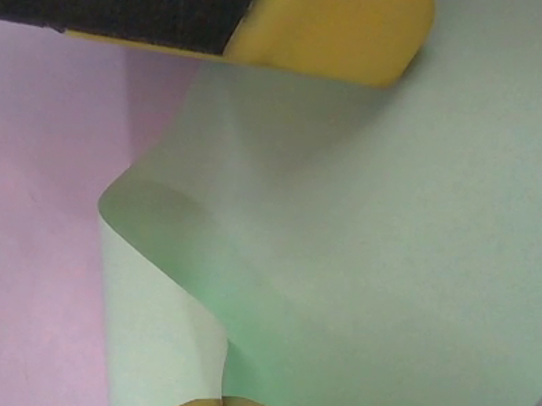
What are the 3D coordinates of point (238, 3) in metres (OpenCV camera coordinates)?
(-0.004, -0.025, 0.069)

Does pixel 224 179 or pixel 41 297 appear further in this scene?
pixel 41 297

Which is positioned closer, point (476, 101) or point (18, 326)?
point (476, 101)

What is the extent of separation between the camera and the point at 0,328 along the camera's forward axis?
165mm

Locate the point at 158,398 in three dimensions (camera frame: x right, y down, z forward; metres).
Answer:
(-0.027, 0.046, 0.124)

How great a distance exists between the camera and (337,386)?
0.101 m

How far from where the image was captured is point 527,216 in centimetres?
9.0

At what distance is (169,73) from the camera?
141 millimetres

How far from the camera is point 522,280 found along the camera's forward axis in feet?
0.290

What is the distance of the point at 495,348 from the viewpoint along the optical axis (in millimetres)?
88

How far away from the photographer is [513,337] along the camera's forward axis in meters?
0.087

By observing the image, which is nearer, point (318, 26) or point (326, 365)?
point (318, 26)

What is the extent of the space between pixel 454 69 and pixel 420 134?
12 mm

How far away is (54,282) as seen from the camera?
15.3 cm

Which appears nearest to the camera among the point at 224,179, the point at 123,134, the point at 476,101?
the point at 476,101

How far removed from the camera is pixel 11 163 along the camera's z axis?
17.7 cm

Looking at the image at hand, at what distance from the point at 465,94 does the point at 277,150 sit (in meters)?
0.039

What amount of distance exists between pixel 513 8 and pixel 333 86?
3.4 centimetres

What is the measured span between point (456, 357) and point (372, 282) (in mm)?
19

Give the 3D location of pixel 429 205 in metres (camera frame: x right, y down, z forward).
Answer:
(0.028, 0.001, 0.098)

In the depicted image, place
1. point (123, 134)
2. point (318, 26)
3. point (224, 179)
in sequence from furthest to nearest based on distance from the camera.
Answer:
1. point (123, 134)
2. point (224, 179)
3. point (318, 26)

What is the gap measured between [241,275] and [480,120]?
56 mm

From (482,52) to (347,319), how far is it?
0.053 metres
